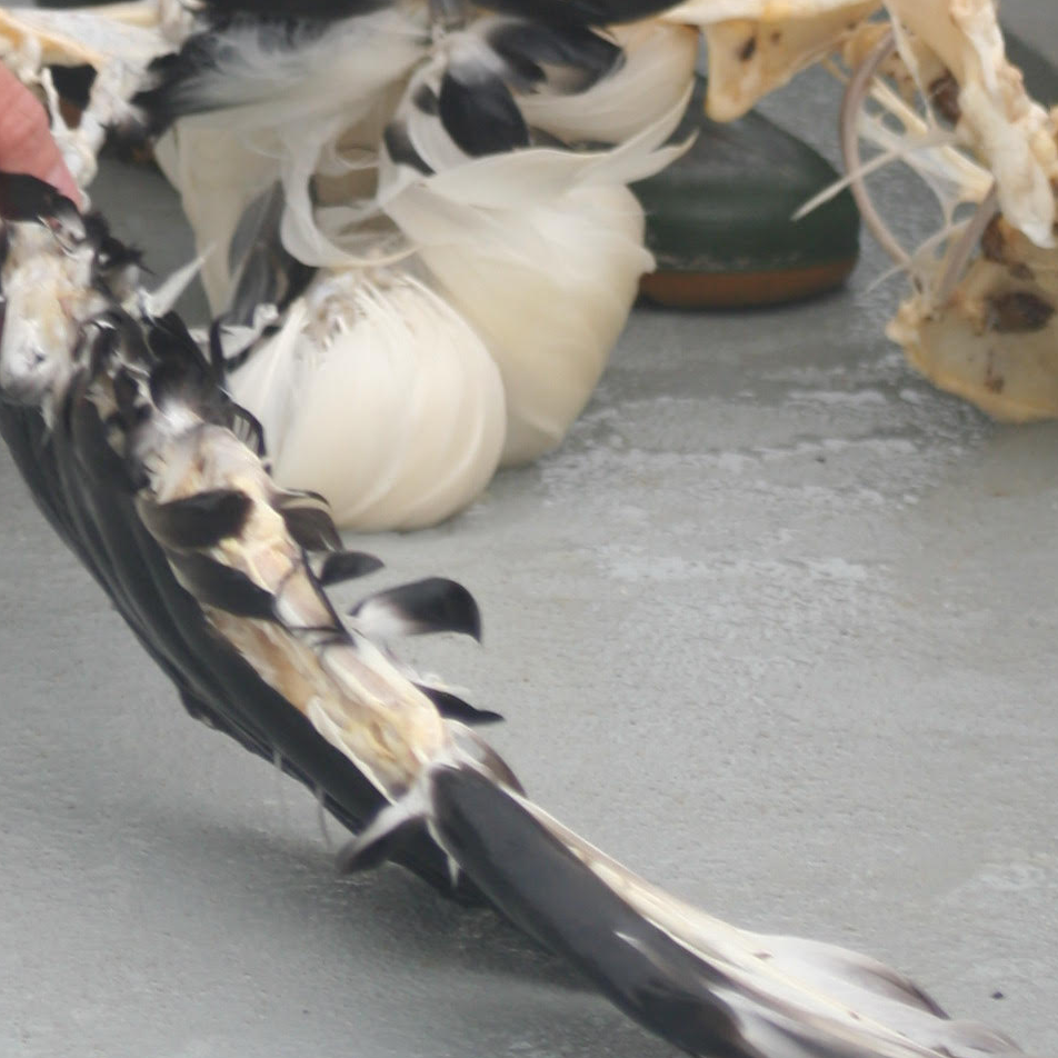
Determine the physical width of the white down feather located at (532, 263). (in cm) Answer: 7
Distance of the white down feather located at (532, 263) from the lens? (in cm) Answer: 174
